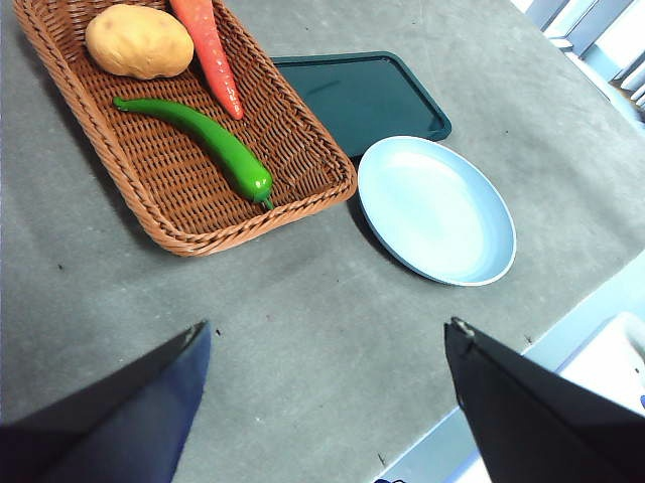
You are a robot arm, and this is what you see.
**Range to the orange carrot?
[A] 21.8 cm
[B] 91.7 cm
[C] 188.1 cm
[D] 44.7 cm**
[D] 44.7 cm

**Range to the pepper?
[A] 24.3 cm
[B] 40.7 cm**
[B] 40.7 cm

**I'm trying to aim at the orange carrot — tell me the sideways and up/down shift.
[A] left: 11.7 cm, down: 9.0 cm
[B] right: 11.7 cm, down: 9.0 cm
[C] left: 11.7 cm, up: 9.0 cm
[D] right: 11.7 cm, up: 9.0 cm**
[C] left: 11.7 cm, up: 9.0 cm

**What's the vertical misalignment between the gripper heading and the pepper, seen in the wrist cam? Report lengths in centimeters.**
Up: 1.4 cm.

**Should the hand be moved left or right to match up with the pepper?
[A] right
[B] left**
[B] left

